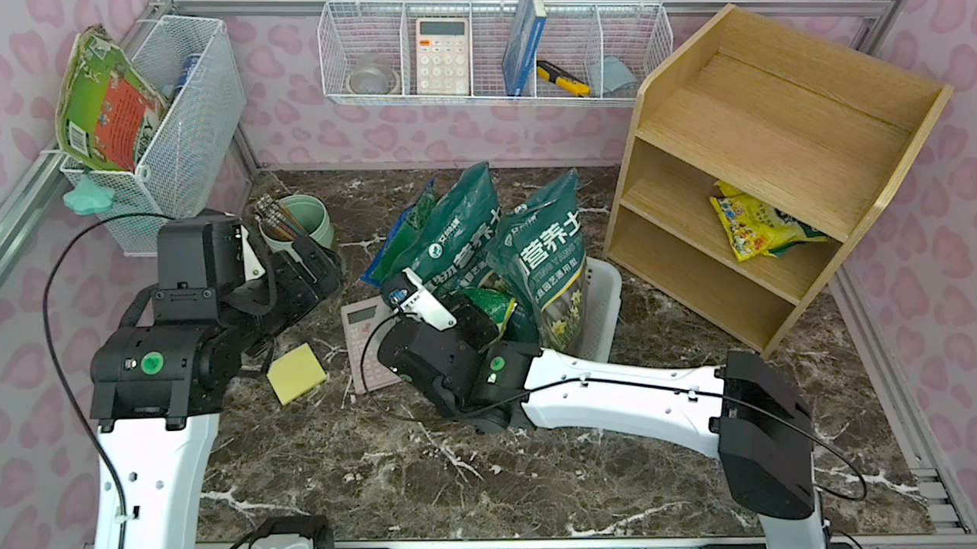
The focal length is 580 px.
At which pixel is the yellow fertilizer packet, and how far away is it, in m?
(754, 228), 0.864 m
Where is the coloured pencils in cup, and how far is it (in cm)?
(281, 221), 93.3 cm
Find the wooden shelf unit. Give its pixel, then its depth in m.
(759, 156), 0.795 m
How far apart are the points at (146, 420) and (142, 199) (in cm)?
42.9
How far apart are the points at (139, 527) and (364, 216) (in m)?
0.806
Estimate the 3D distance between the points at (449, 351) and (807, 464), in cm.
33.8
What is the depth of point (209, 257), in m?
0.463
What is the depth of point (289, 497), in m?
0.819
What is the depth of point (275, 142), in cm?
122.3
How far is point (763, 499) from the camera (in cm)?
48.0
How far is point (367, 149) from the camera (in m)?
1.244
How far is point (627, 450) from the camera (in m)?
0.856
